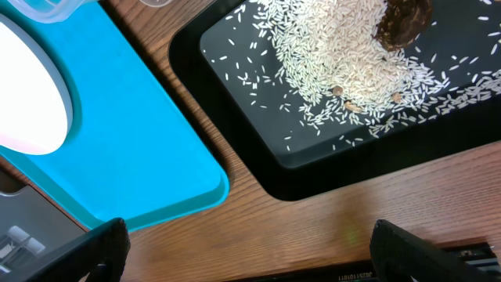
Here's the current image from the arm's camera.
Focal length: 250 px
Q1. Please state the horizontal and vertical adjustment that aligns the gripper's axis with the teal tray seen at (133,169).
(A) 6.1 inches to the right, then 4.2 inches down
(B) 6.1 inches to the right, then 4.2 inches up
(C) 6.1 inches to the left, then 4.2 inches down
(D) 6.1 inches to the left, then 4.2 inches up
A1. C

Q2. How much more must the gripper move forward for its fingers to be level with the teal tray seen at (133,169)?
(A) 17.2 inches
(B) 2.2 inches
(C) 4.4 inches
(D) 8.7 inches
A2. D

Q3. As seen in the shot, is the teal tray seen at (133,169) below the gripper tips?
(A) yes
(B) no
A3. B

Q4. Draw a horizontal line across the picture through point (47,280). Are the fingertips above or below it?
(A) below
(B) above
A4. B

